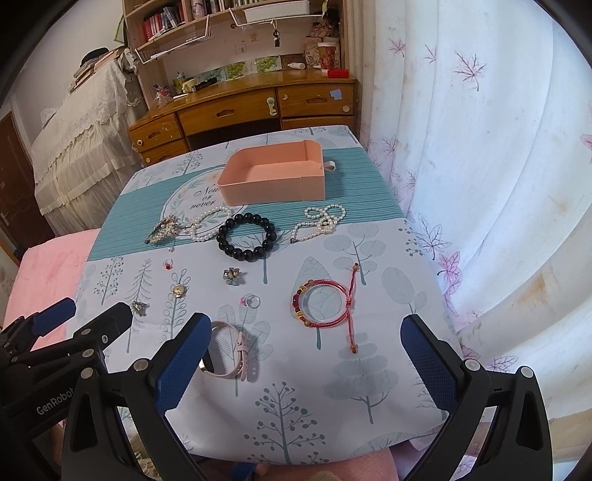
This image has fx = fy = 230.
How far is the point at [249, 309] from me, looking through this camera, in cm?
Around 26.2 cm.
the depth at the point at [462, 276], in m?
It's 0.307 m away.
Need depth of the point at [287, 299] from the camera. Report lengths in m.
It's roughly 0.267 m from the lens.
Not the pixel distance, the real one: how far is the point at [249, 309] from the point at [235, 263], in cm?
It's about 7.5 cm.
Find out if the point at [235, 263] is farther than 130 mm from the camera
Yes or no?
yes
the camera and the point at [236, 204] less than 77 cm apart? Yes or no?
yes
